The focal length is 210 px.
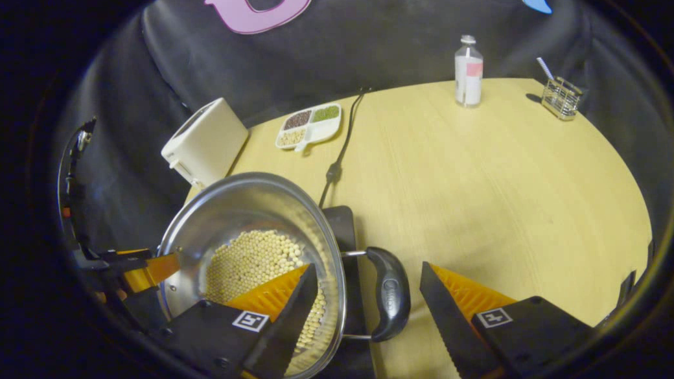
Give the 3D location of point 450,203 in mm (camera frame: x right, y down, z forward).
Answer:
(164, 25, 269)

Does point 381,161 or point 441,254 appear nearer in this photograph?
point 441,254

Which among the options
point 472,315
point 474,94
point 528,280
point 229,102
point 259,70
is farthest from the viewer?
point 229,102

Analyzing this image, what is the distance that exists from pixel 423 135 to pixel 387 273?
33.5 centimetres

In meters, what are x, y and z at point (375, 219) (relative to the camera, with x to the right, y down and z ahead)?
(0.056, 0.050, 0.298)

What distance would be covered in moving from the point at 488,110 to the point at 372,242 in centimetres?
42.0

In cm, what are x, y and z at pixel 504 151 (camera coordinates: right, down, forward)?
(29.8, -7.8, 28.0)

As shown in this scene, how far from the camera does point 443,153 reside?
325 mm

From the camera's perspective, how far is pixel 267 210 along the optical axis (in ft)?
0.79

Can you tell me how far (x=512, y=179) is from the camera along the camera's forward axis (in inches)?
9.72

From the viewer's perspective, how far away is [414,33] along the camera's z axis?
1.174 feet

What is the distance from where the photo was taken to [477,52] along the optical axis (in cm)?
26.2

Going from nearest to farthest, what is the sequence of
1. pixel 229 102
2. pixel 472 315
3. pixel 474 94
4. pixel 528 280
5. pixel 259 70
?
pixel 472 315 < pixel 528 280 < pixel 474 94 < pixel 259 70 < pixel 229 102

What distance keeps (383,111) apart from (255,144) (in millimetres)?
347

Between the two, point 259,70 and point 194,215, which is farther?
point 259,70

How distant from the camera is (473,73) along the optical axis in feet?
0.96

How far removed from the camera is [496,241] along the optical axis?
0.690 feet

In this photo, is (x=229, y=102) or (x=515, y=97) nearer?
(x=515, y=97)

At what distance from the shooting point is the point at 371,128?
42.6 centimetres

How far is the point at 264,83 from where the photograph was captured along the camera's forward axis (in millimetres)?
513

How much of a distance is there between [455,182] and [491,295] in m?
0.24

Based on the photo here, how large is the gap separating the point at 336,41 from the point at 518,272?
2.117ft

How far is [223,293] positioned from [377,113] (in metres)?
0.49
